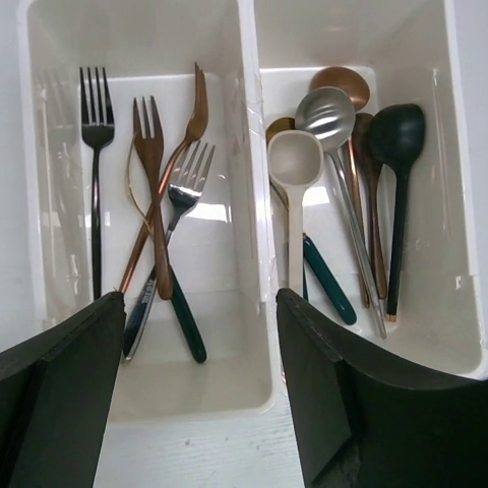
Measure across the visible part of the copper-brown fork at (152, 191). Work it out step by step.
Real size ≈ 15.7 cm
Endpoints: (146, 102), (159, 294)
Apparent size = √((159 − 146)² + (294 − 102)²) = 192 px
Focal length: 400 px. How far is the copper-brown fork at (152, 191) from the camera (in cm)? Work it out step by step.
Distance from the camera = focal length × real size ÷ apparent size = 400 × 15.7 ÷ 192 = 32.7 cm
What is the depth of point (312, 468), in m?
0.098
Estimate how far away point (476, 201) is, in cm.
36.2
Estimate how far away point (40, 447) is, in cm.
7.7
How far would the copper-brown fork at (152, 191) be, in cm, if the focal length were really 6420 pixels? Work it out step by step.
Distance from the camera = focal length × real size ÷ apparent size = 6420 × 15.7 ÷ 192 = 525.0 cm
